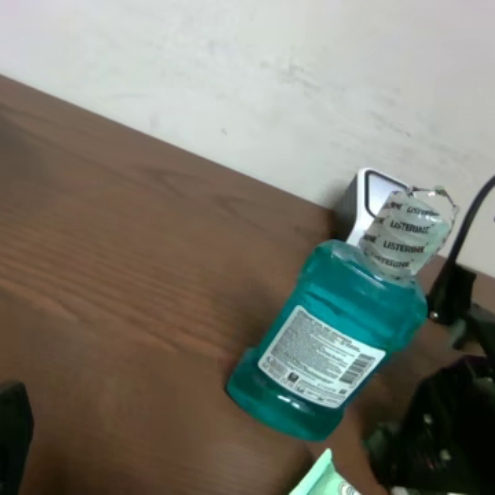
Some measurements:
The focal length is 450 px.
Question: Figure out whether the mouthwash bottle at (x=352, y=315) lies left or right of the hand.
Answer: right

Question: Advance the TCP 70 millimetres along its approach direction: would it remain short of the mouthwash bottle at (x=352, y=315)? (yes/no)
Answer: yes

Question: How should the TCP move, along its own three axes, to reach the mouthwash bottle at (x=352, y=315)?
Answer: right by 61 millimetres / down by 67 millimetres / forward by 132 millimetres

